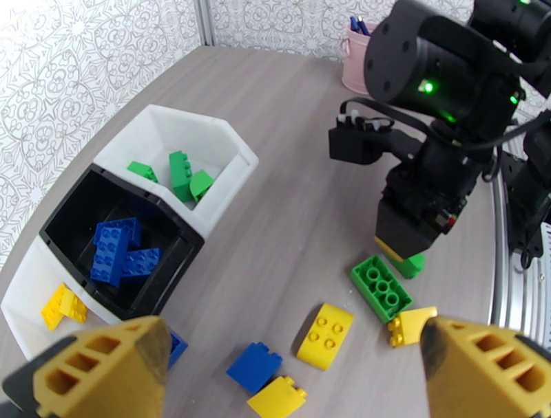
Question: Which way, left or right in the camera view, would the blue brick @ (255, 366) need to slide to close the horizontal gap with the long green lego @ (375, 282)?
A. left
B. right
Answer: B.

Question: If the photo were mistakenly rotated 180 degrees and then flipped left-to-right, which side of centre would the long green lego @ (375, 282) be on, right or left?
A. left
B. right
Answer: B.

